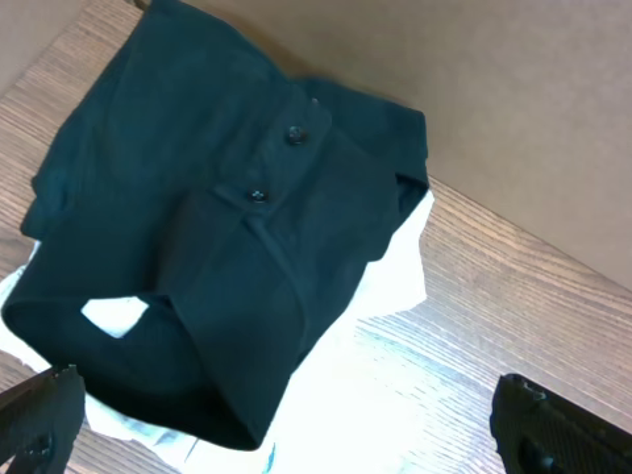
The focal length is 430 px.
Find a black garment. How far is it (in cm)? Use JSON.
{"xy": [229, 183], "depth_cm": 22.1}
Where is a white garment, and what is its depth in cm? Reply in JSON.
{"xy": [390, 290], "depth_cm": 33.0}
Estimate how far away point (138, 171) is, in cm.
24.2
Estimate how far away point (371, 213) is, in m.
0.246
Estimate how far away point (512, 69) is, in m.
0.268
